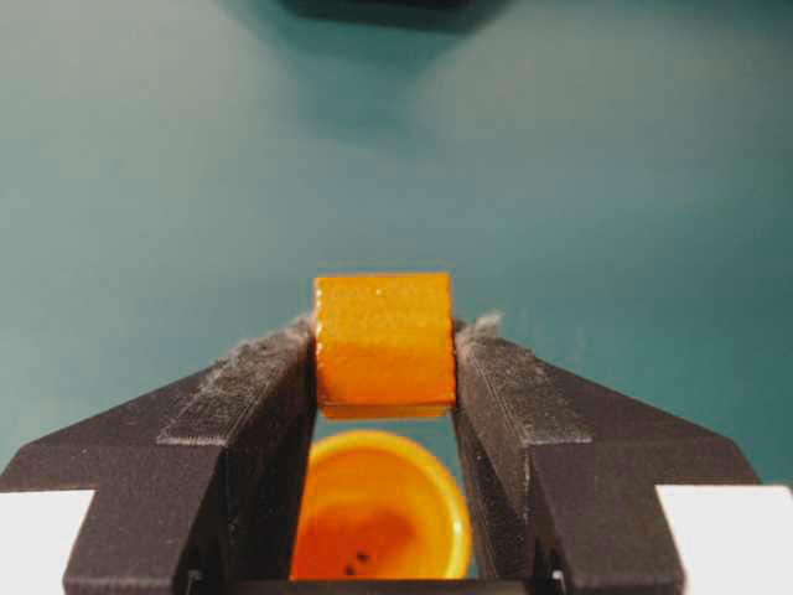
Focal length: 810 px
the orange block near column 382, row 341 distance from the cup near column 378, row 508: 5.8 inches
farther from viewpoint the orange block vs the cup: the cup
the orange block span across: 1.0 inches
